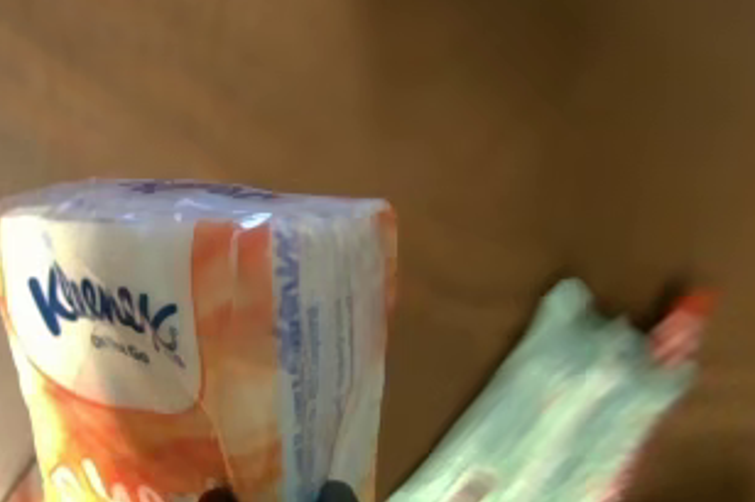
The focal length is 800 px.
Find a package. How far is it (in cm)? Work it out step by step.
Location: (508, 495)
Edges: (498, 370), (626, 468)
Apparent size = sqrt((626 - 498)**2 + (468 - 370)**2) = 161 px
True size ~ 7.6 cm
Distance = focal length * true size / apparent size = 800 * 7.6 / 161 = 37.8 cm
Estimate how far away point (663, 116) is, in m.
0.368
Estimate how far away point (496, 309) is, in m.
0.370
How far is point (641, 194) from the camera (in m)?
0.374
